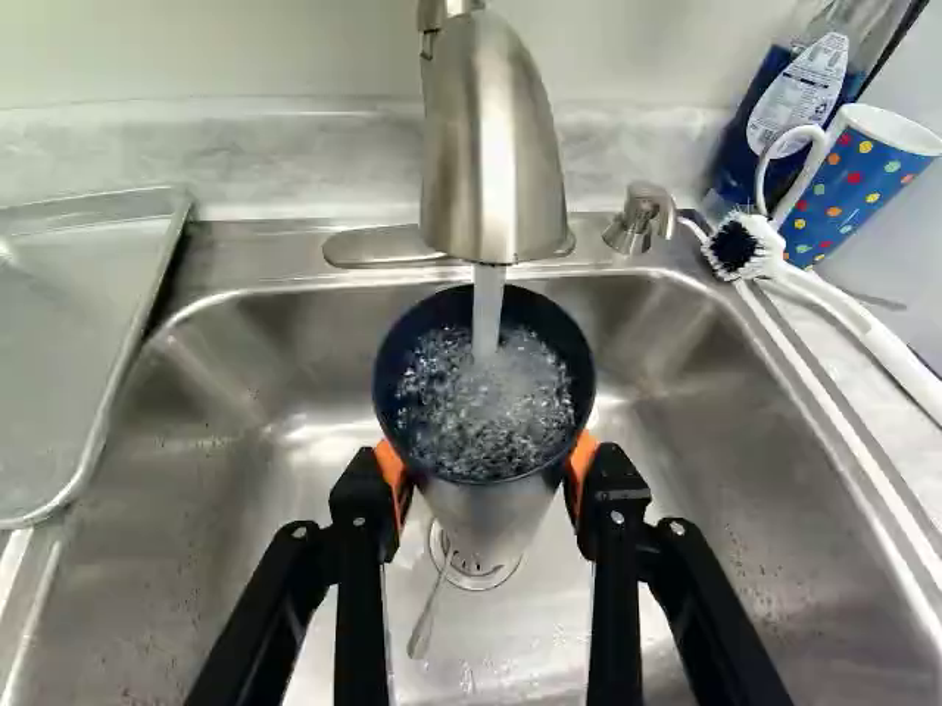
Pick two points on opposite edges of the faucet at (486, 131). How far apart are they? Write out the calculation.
Actual size ≈ 4.3 cm
Endpoints: (423, 132), (553, 131)
Apparent size = √((553 - 423)² + (132 - 131)²) = 130 px
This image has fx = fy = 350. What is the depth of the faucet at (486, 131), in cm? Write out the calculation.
Depth = focal length · actual size / apparent size = 350 · 4.3 / 130 = 11.6 cm
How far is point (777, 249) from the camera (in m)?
0.33
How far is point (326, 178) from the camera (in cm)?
36.8
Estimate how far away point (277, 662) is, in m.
0.09
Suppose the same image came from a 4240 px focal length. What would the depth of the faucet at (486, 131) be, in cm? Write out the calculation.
Depth = focal length · actual size / apparent size = 4240 · 4.3 / 130 = 140.2 cm
